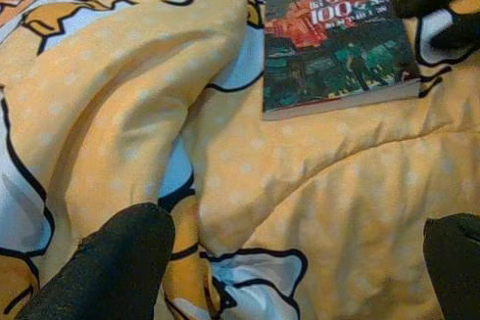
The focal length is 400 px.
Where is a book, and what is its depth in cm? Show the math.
Pixel: (336, 44)
Endpoints: (264, 52), (403, 28)
Apparent size = sqrt((403 - 264)**2 + (52 - 28)**2) = 141 px
Actual size ~ 13.7 cm
Depth = focal length * actual size / apparent size = 400 * 13.7 / 141 = 38.9 cm
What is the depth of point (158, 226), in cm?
9.5
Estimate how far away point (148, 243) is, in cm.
8.7
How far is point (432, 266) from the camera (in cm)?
9.8
